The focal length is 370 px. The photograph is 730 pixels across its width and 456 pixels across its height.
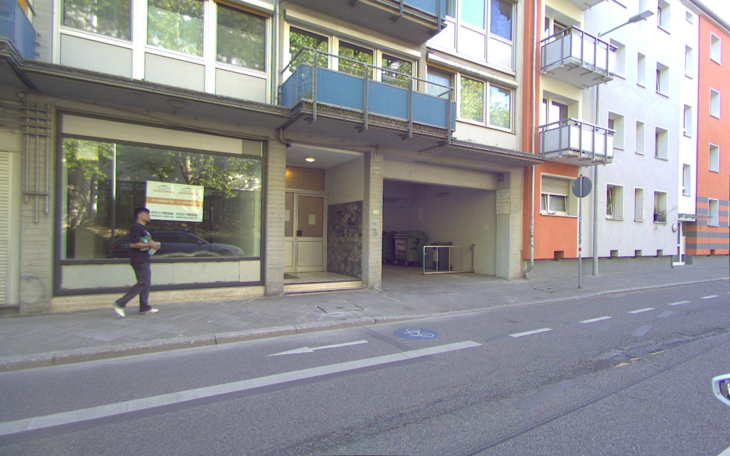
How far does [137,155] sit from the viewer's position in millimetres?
8307

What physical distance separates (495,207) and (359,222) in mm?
5353

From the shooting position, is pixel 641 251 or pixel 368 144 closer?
pixel 368 144

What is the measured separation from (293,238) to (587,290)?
8384mm

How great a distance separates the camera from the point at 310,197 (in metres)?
12.6

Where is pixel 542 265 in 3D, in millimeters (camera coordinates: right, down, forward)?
(6089, 1178, 13026)

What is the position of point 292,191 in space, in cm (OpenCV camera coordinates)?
(-221, -112, 1103)

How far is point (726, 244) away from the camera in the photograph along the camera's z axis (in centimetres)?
2098

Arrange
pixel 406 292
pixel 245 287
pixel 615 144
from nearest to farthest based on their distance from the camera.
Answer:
pixel 245 287 < pixel 406 292 < pixel 615 144

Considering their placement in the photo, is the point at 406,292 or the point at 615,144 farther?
the point at 615,144

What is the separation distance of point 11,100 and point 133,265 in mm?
3298

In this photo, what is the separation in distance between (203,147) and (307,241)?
4428mm

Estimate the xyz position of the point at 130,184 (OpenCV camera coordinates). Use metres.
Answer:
(-10.77, -2.03, 16.98)

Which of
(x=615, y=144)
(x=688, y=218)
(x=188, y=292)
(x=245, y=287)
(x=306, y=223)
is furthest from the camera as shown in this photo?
(x=688, y=218)

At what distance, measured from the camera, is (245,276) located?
26.4 feet

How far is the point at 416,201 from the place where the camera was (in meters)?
16.4

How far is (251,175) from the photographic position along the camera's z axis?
8.84 m

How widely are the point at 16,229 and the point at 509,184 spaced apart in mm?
12008

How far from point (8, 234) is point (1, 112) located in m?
1.90

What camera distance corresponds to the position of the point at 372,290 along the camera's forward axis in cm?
912

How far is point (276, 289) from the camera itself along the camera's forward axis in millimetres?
8269

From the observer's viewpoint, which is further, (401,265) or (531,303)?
(401,265)

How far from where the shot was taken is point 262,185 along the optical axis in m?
8.18
